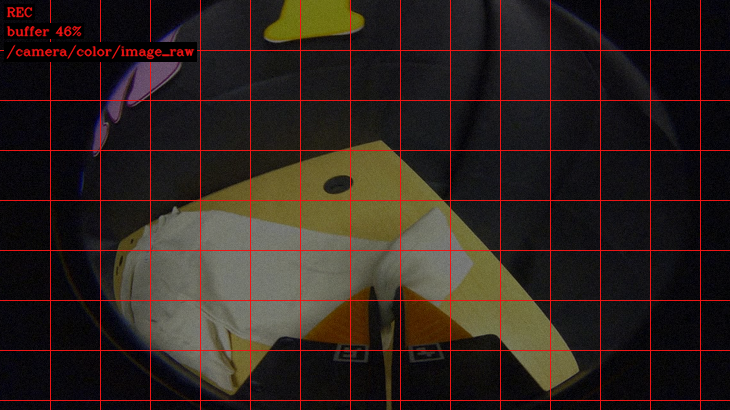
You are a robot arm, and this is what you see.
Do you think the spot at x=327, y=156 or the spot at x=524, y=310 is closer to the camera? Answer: Closer: the spot at x=524, y=310
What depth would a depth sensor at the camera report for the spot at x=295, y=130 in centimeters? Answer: About 37.7 cm from the camera.
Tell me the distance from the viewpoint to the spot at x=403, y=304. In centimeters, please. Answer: Depth: 10.2 cm.
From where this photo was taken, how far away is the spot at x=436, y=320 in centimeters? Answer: It's 8.1 cm away.
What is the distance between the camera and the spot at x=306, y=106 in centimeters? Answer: 34.2 cm from the camera.
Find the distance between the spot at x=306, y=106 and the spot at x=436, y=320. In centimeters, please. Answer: I get 41.2 cm.
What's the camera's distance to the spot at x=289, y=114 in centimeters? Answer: Roughly 34.3 cm.
